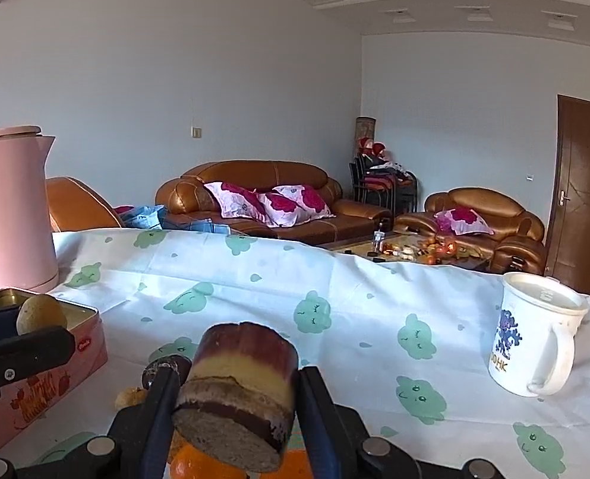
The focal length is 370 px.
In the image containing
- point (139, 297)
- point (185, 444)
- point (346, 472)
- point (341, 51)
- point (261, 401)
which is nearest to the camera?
point (346, 472)

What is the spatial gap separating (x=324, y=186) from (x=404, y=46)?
7.592ft

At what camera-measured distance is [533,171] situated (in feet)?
11.081

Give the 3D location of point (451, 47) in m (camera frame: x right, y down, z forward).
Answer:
(1.998, -2.370, 3.749)

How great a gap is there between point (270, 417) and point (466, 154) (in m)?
4.412

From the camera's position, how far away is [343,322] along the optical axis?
1.318 ft

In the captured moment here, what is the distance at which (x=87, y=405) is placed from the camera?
21.8 cm

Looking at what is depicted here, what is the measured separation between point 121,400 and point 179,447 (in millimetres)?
64

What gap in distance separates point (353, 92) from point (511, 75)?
6.839 feet

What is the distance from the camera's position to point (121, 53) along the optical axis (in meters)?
2.313

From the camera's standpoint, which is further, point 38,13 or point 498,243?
point 498,243

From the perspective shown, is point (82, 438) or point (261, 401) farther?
point (82, 438)

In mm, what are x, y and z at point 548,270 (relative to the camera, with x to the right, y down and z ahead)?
(2656, 219, 3117)

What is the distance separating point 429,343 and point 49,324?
36.3 centimetres

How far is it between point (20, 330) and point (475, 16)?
4.509m

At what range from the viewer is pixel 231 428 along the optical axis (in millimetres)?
86

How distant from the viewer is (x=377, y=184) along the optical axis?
405.1 cm

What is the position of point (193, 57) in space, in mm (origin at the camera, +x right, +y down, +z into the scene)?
(-801, -1605, 2796)

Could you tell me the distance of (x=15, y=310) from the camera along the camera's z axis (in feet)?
0.451

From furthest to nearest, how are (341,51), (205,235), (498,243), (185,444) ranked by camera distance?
(341,51) → (498,243) → (205,235) → (185,444)

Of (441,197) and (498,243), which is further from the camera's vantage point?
(441,197)

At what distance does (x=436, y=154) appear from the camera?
13.447 feet

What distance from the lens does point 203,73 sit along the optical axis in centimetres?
289.3
